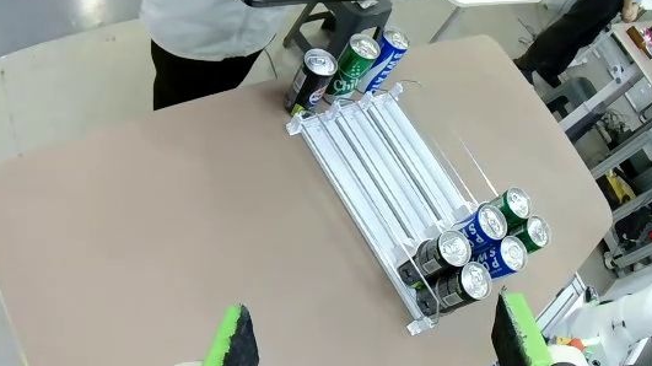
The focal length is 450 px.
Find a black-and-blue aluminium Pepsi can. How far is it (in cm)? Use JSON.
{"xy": [484, 227], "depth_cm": 59.0}
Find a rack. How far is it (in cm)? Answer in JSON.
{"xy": [403, 192], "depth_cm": 73.4}
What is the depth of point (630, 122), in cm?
318.6
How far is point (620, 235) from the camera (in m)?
2.245
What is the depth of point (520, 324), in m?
0.112
